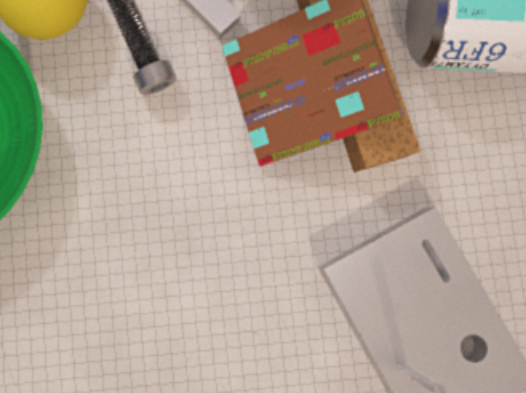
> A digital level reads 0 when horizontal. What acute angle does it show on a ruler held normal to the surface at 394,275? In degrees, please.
90°
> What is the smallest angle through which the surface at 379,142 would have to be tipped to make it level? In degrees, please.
0°
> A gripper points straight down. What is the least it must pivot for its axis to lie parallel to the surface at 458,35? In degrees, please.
47°
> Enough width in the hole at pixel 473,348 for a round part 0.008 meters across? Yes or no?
yes
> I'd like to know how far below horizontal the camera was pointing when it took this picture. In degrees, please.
83°
